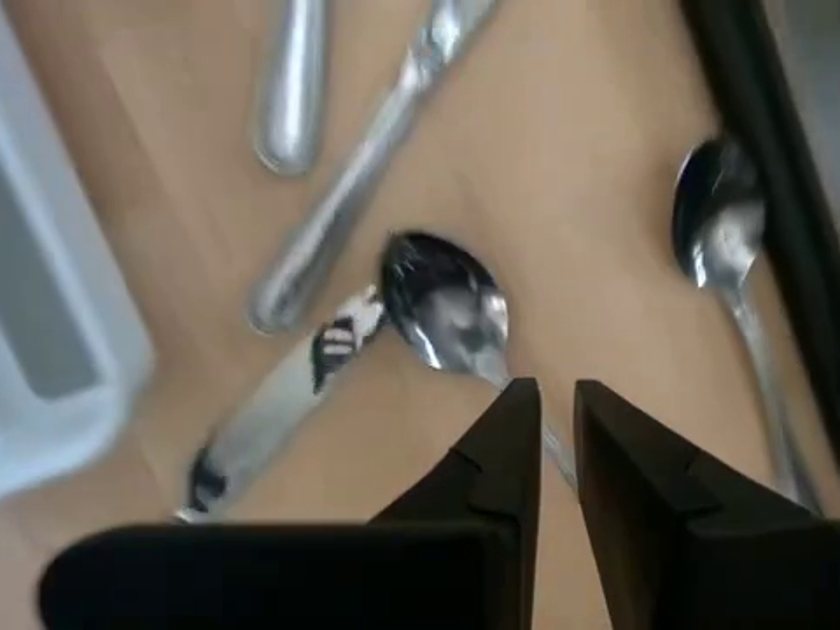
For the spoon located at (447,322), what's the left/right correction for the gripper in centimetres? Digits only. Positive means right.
-2.9

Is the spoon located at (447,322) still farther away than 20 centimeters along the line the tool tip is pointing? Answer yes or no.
No

